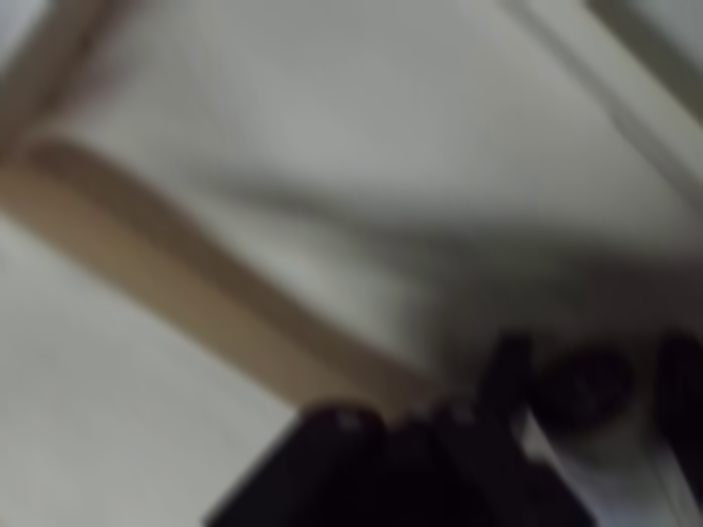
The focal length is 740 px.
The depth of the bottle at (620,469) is 14.0 centimetres.
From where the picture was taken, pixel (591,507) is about 8.9 centimetres away.
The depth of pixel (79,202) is 15.1 centimetres.
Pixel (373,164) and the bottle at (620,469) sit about 7.8 centimetres from each other.
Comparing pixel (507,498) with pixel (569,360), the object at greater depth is pixel (569,360).
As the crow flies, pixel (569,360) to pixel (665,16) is 7.0 centimetres.
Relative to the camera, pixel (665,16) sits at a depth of 12.6 centimetres.
